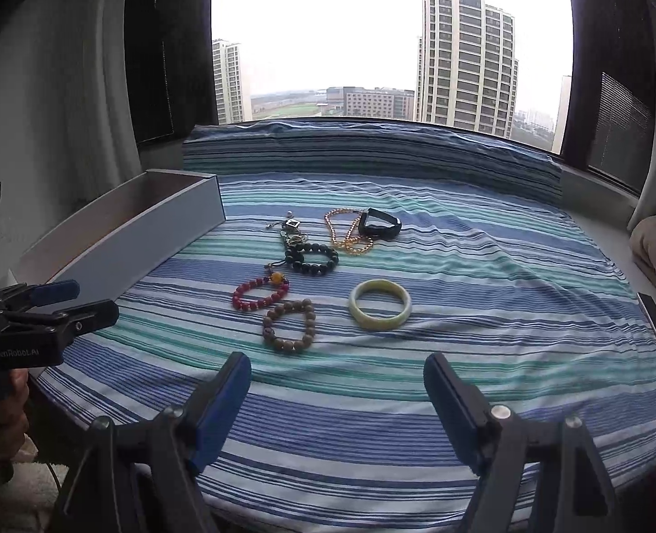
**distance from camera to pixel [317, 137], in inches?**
The camera is 28in from pixel [317, 137].

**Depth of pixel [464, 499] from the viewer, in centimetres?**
Somewhere near 15cm.

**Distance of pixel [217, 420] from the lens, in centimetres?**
8cm, roughly.

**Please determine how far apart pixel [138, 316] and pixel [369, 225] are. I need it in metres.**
Roughly 0.41m in a straight line.

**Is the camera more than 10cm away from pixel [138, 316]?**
Yes

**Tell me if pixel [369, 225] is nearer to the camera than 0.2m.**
No

